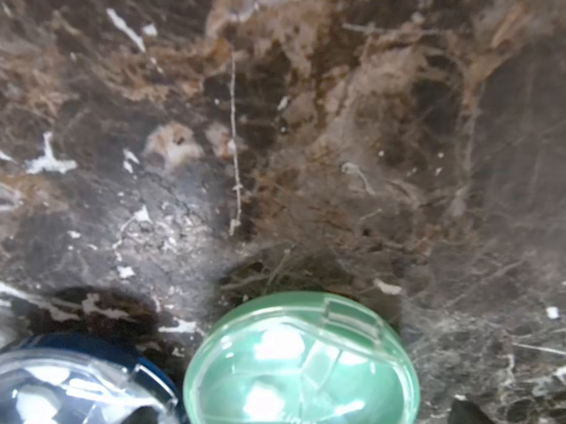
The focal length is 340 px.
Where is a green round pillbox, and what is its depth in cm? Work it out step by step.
Position in the image: (301, 383)
Opposite edges: (184, 385), (418, 385)
Size in the image = 418 − 184 = 234 px
Actual size ≈ 7.2 cm
Depth = focal length × actual size ÷ size in the image = 340 × 7.2 ÷ 234 = 10.5 cm
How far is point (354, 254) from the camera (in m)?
0.108
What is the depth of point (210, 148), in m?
0.094
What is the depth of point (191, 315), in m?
0.119
